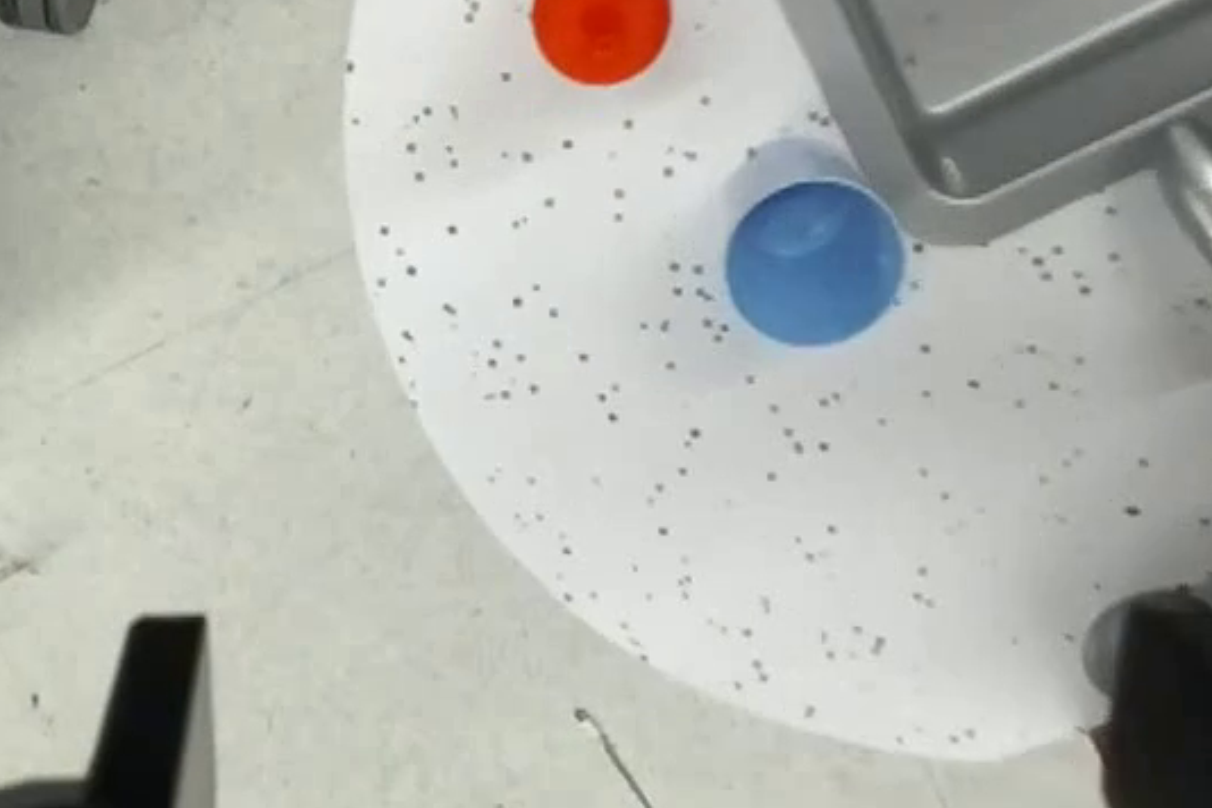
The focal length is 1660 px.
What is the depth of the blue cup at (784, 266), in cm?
41.7
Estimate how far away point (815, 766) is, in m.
1.234
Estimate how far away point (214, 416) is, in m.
1.197
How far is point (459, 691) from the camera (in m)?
1.261
